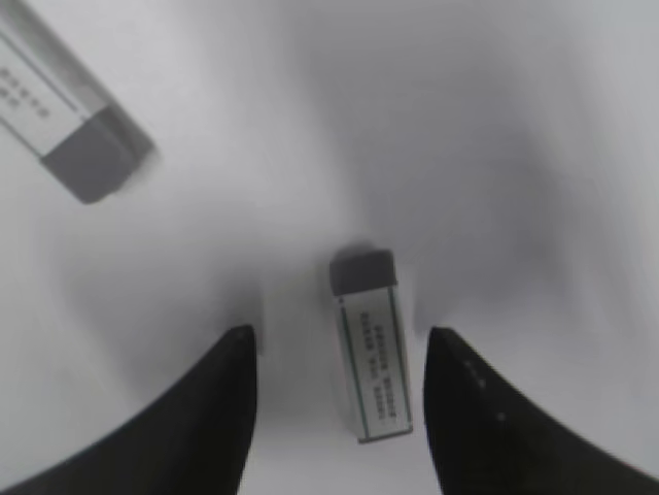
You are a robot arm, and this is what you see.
[request] Can you estimate how far the eraser near (371, 345) is from the desk near (515, 155)? Measure in centimeters. Number only.
[reply] 6.0
[request] I need to know if point (595, 353) is closer than 8.3 cm to the camera.
[reply] no
[request] Point (331, 393) or point (549, 156): which one is nearer the camera?
[reply] point (549, 156)
